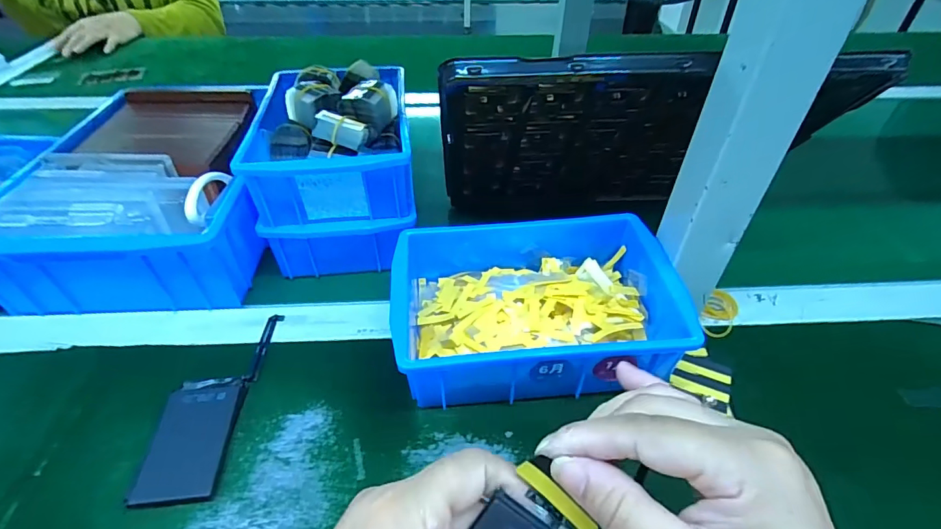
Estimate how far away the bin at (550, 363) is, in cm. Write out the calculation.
Edges: (389, 325), (693, 301)
Real size ≈ 23.5 cm
Size in pixels = sqrt((693 - 389)^2 + (325 - 301)^2) = 305 px
Focal length ≈ 460 px
Distance = focal length * real size / size in pixels = 460 * 23.5 / 305 = 35.4 cm
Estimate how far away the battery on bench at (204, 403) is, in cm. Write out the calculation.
Edges: (282, 315), (127, 507)
Real size ≈ 17.5 cm
Size in pixels = sqrt((282 - 127)^2 + (507 - 315)^2) = 247 px
Distance = focal length * real size / size in pixels = 460 * 17.5 / 247 = 32.6 cm
